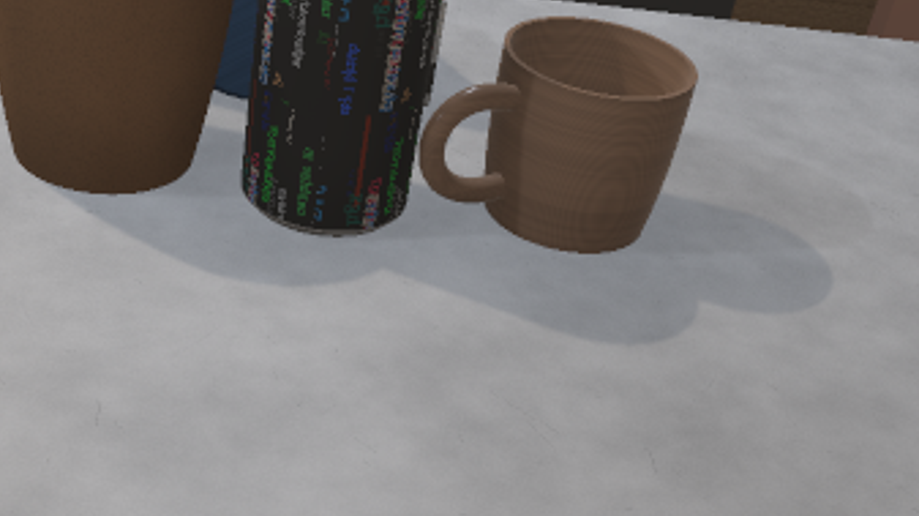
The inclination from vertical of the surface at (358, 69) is 0 degrees.
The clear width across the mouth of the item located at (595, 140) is 7.0 centimetres.
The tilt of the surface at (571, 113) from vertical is 0 degrees.
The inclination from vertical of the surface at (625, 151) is 2 degrees.
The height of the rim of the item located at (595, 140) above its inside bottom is 6.5 centimetres.
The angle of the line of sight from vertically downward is 60 degrees.
